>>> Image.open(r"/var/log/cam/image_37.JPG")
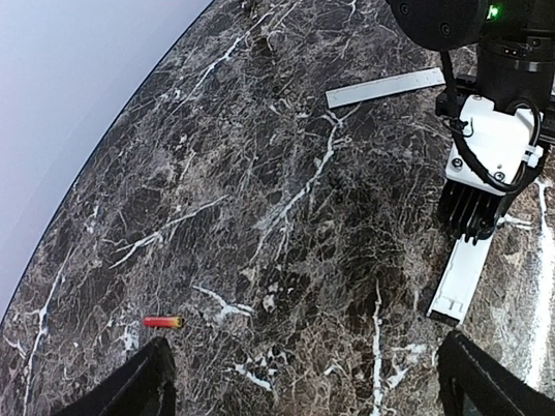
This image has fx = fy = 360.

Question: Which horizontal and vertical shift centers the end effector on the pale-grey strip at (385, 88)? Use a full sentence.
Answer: Centering the claw on the pale-grey strip at (385, 88) means moving it 10.1cm right and 0.7cm up.

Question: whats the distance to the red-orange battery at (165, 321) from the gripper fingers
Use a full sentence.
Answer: Distance from the claw tips to the red-orange battery at (165, 321) is estimated at 26.8cm.

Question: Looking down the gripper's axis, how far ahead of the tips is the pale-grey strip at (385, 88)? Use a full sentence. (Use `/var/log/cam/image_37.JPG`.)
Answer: The pale-grey strip at (385, 88) lies ahead of the gripper tips, along the gripper axis, by 36.0cm.

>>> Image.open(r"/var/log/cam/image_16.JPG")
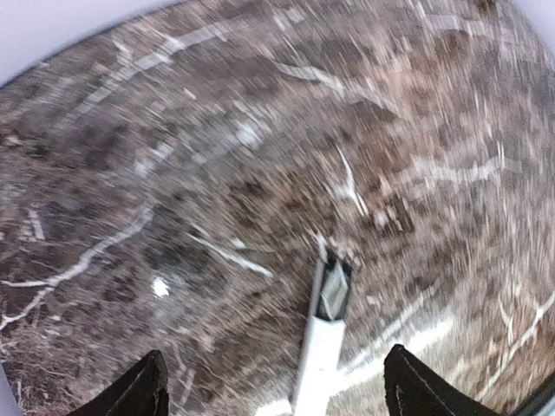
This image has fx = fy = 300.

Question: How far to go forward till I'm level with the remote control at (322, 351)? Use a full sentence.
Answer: For the fingertips to be even with the remote control at (322, 351), the arm must advance 10.3cm.

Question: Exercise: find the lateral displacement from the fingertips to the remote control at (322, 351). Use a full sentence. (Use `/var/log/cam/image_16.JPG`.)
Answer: The arm's lateral step to align the jaws with the remote control at (322, 351) is 4.2cm right.

